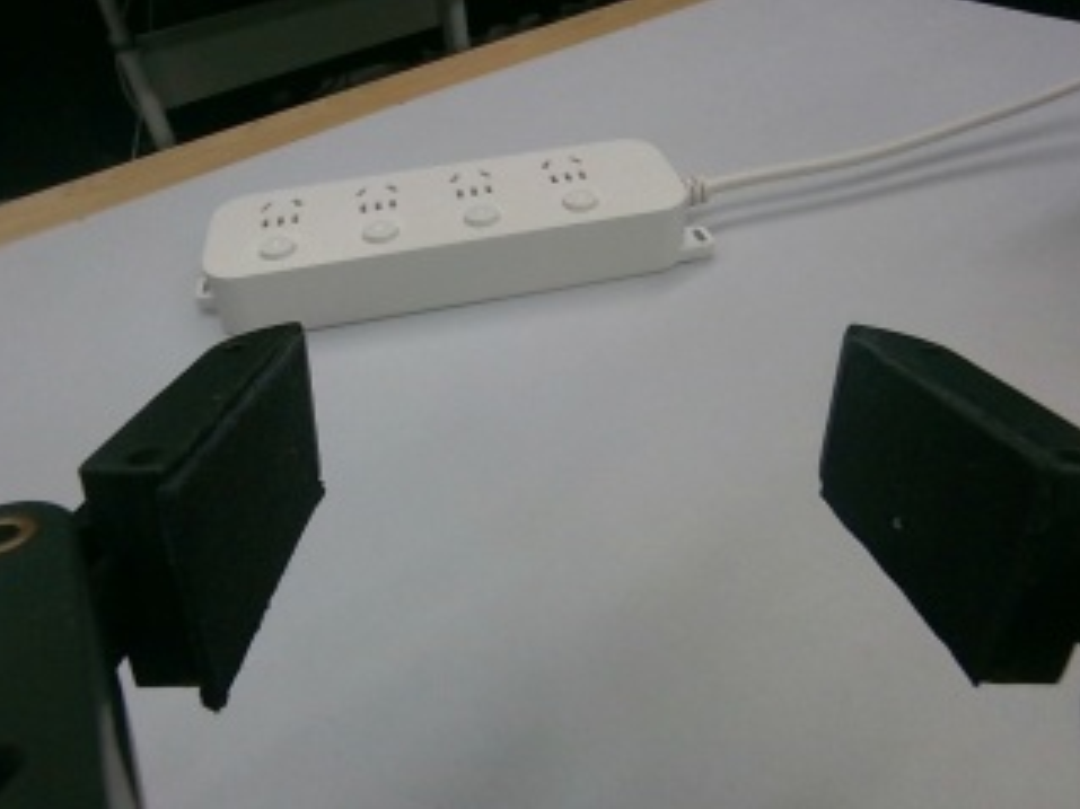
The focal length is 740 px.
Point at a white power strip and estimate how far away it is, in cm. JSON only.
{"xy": [330, 255], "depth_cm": 29.1}
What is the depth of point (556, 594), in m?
0.211
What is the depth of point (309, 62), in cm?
175.2
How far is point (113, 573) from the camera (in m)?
0.072
